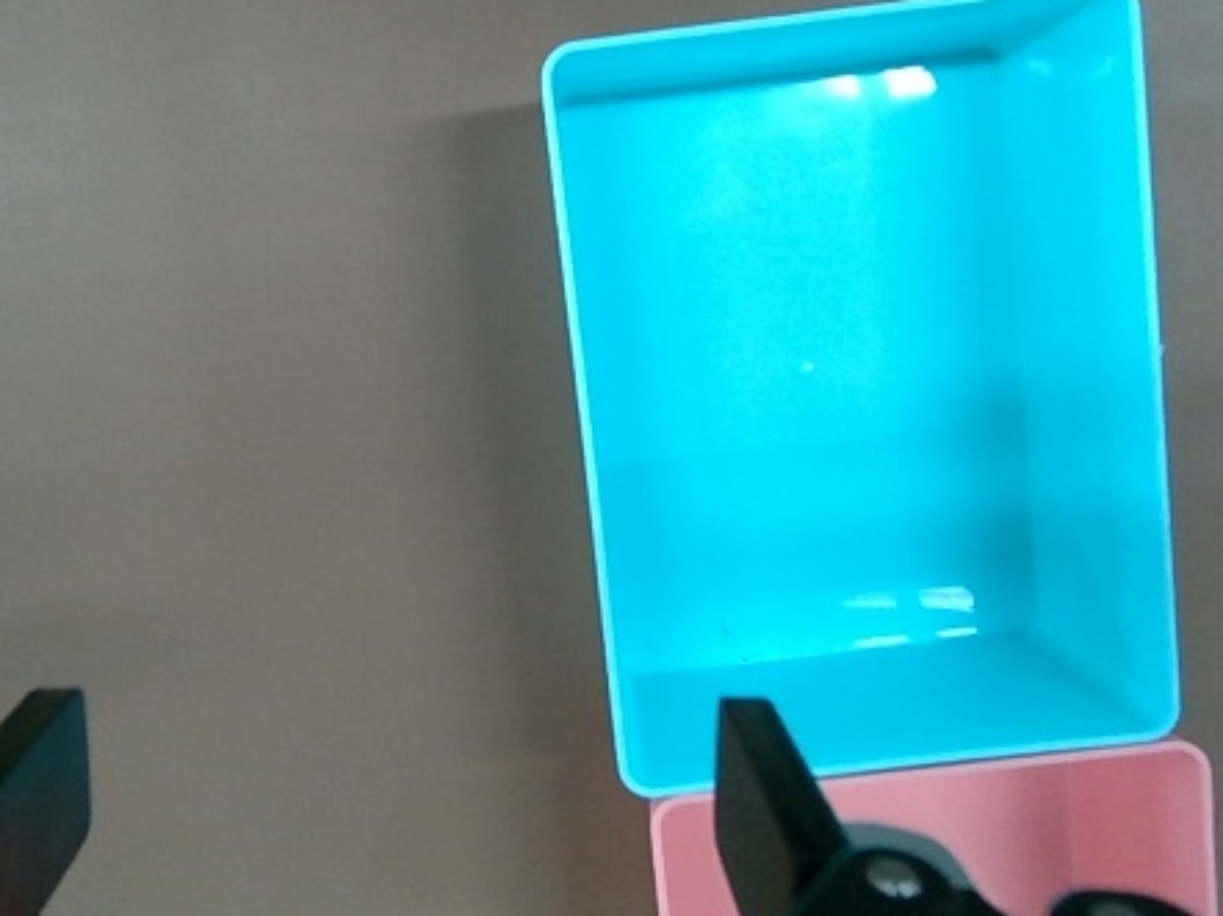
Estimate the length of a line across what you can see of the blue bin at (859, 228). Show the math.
Actual span ≈ 24.9 cm
Opposite edges: (582, 420), (1160, 355)
Span in the image = √((1160 - 582)² + (420 - 355)²) = 582 px
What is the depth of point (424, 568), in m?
0.552
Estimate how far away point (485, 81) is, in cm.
52.9
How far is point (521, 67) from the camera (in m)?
0.528
